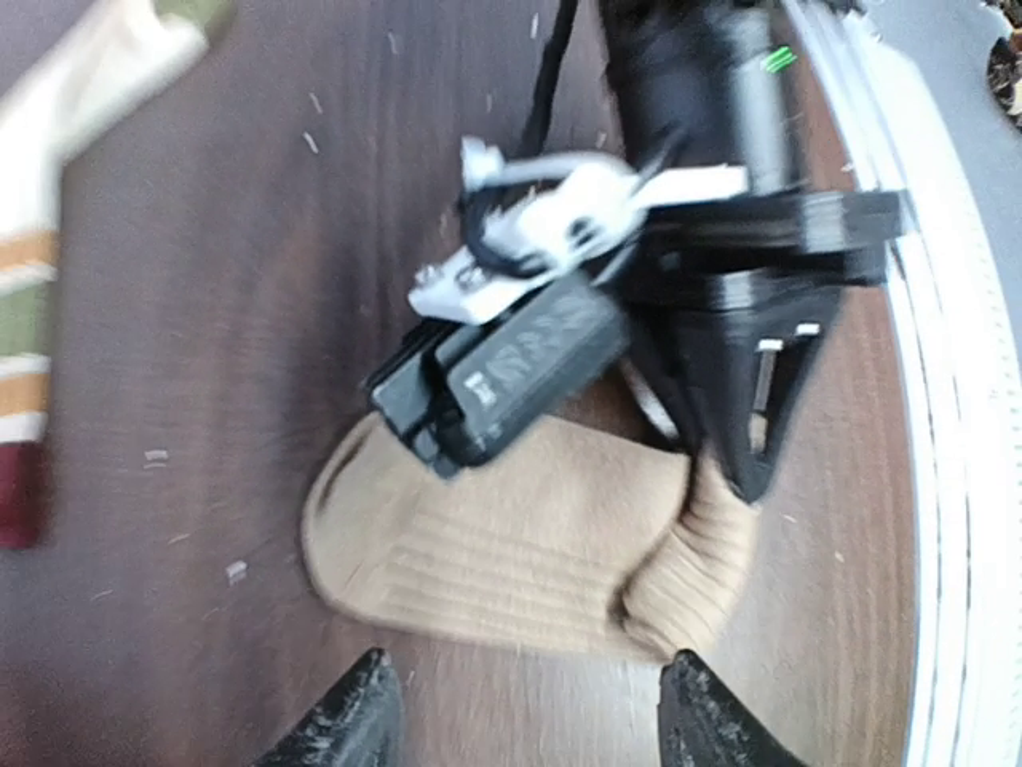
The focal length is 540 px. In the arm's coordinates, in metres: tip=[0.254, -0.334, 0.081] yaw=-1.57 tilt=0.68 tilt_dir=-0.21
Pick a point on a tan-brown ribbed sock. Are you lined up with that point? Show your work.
Tan-brown ribbed sock: pixel (577, 544)
Where the gripper would land if it went straight down: (491, 615)
Error right in the image ≈ 0.028 m
Error up in the image ≈ 0.024 m
Image right, in the arm's axes = (cos(yaw), sin(yaw)) = (cos(-1.57), sin(-1.57)) = (0.001, -1.000)
Image up, in the arm's axes = (-sin(yaw), cos(yaw)) = (1.000, 0.001)
Move = error right * image right + error up * image up = 0.028 * (0.001, -1.000) + 0.024 * (1.000, 0.001) = (0.024, -0.028) m
Goal = tip + move = (0.254, -0.334) + (0.024, -0.028) = (0.278, -0.362) m
Length of the move = sqrt(0.024^2 + (-0.028)^2) = 0.037 m
Lined up (within 0.02 m)? 0.037 >= 0.02, so no
